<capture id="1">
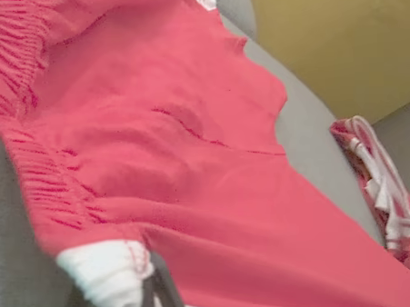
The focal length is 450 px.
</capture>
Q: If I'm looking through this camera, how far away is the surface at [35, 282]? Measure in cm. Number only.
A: 14.5
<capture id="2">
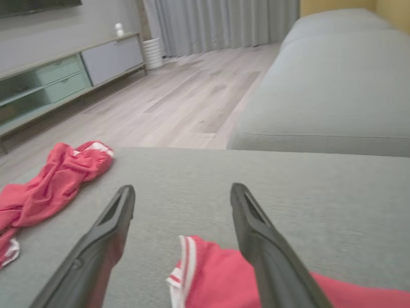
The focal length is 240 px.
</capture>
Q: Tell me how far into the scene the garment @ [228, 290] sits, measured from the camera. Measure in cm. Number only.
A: 18.3
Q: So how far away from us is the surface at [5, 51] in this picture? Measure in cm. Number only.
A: 187.0
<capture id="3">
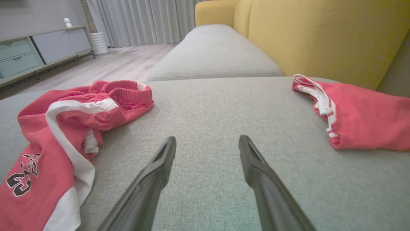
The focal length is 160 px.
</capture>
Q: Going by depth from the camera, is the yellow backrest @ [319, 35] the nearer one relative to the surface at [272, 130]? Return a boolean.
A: False
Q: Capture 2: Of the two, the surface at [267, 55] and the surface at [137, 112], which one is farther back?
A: surface at [267, 55]
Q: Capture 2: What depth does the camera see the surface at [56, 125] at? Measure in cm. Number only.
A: 203.1
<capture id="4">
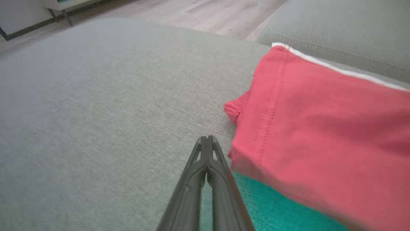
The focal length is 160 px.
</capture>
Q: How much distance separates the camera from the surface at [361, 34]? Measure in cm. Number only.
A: 33.0
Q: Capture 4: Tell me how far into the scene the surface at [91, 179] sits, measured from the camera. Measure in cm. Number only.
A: 12.4
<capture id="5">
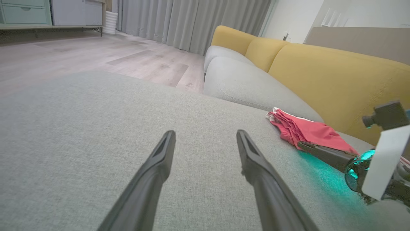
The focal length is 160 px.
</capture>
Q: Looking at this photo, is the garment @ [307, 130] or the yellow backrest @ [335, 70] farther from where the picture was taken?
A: yellow backrest
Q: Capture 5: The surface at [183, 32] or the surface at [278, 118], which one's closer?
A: surface at [278, 118]
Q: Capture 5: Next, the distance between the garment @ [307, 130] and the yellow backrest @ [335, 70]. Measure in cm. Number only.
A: 74.7
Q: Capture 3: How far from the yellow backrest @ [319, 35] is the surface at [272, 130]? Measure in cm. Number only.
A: 46.1
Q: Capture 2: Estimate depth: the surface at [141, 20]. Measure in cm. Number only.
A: 328.0
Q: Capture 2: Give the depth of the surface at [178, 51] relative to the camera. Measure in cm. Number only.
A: 394.0
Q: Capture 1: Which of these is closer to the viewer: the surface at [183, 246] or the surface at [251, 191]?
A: surface at [183, 246]
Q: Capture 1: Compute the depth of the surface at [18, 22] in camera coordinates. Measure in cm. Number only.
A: 16.8
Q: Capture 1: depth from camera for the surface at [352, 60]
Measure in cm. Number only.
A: 84.7
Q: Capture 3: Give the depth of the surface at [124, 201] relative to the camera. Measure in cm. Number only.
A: 6.2
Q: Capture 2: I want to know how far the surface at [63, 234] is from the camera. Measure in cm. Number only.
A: 30.8
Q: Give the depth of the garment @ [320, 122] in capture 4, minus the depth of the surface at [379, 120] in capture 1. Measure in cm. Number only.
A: -90.4
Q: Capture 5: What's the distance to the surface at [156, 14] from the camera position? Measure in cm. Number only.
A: 321.2
